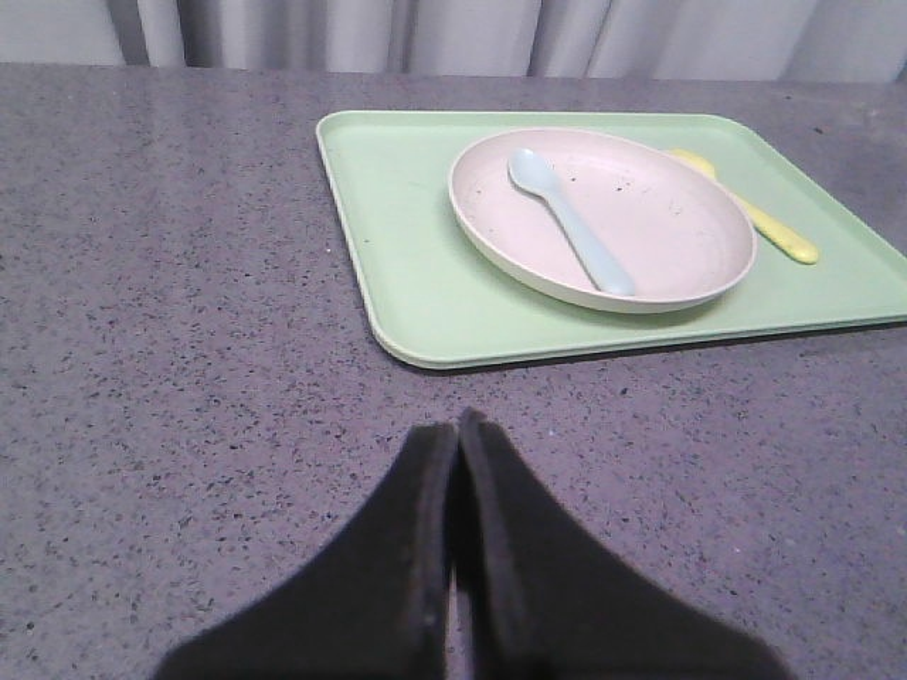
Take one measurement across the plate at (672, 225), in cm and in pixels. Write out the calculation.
Actual size ≈ 19.3 cm
Edges: (448, 178), (752, 264)
Apparent size = √((752 - 448)² + (264 - 178)²) = 316 px
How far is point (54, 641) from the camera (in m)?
0.234
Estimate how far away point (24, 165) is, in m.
0.437
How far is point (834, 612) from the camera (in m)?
0.284
